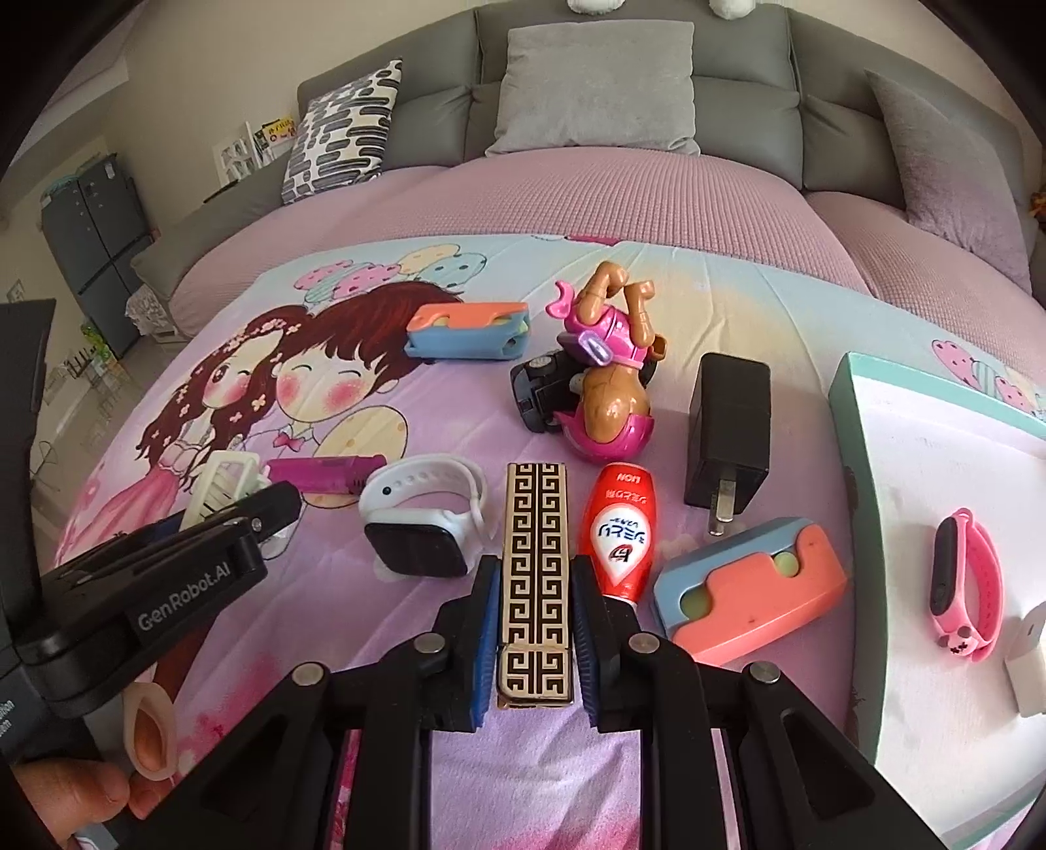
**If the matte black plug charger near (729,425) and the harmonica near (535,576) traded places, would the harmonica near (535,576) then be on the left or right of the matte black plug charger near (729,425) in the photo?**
Right.

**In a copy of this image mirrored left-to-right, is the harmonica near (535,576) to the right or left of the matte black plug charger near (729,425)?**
Right.

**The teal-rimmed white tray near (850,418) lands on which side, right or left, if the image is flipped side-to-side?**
Left.

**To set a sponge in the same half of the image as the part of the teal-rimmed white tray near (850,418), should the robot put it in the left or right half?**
Right.

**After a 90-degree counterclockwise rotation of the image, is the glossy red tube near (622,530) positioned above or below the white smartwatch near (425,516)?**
Above.

